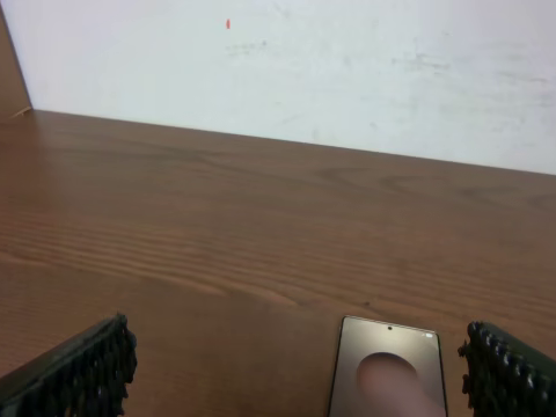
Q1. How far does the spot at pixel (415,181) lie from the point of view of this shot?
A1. 524 mm

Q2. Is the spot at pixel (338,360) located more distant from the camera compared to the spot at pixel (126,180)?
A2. no

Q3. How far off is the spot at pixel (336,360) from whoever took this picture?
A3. 276 mm

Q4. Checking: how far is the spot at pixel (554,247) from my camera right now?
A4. 404 mm

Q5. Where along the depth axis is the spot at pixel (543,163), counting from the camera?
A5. 574 mm

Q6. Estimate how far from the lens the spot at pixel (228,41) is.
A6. 580 mm

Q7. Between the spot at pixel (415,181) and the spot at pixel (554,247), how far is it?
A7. 189 mm

